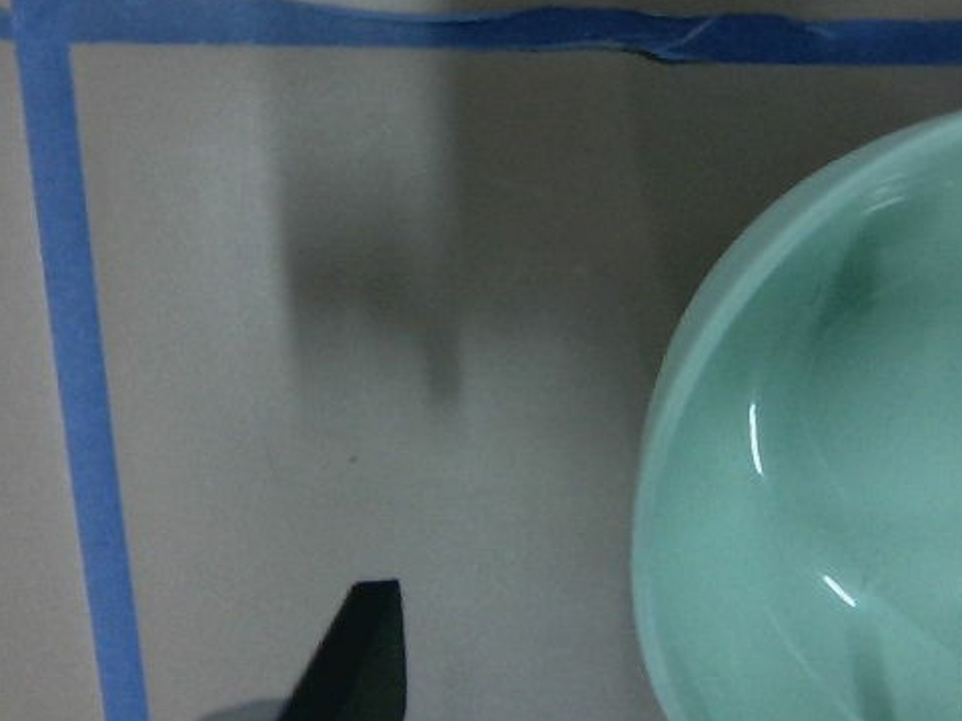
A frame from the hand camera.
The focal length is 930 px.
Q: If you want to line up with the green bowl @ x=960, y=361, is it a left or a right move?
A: right
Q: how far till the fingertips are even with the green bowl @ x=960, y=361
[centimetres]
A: 5.9
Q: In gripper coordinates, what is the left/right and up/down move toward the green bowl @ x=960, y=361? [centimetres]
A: right by 6.9, then up by 2.8
